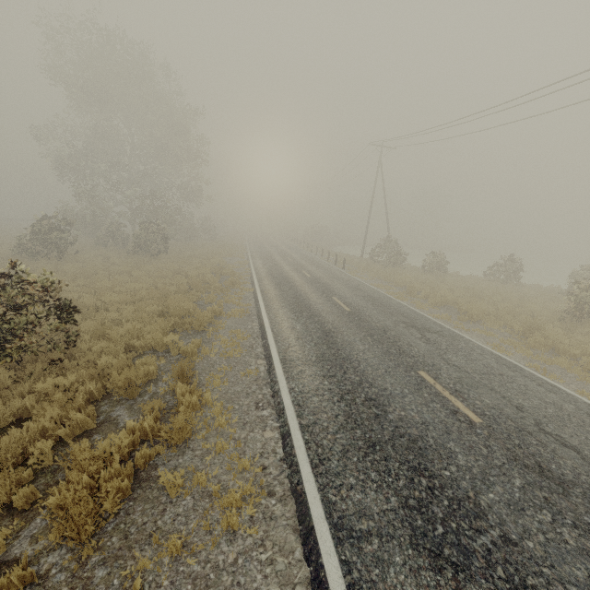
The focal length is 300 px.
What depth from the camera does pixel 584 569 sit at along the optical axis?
334 cm

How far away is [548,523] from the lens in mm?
3850

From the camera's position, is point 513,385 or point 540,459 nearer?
point 540,459

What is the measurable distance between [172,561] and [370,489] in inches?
104

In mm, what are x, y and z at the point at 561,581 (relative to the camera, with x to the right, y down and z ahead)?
(2907, 3118, 3213)

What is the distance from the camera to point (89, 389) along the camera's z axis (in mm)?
6234

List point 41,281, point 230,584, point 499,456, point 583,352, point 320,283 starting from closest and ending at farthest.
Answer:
point 230,584 < point 499,456 < point 41,281 < point 583,352 < point 320,283

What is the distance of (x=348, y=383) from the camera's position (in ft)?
22.8

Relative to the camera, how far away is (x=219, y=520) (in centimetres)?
386

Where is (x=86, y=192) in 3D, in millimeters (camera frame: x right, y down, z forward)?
(-18447, -9081, 26062)

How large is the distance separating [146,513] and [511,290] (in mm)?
22737

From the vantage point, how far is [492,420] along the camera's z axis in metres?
5.87

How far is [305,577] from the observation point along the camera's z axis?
3275 millimetres

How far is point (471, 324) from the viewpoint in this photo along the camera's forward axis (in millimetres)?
12906

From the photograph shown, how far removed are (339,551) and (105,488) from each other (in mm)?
3080

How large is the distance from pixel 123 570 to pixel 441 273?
89.7ft

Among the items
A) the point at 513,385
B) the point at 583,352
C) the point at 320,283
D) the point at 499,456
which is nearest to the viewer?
the point at 499,456

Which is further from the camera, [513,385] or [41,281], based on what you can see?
[513,385]

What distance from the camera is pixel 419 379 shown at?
728 cm

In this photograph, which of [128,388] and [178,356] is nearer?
[128,388]

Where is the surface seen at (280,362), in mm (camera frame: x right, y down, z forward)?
(-380, 1804, 7855)
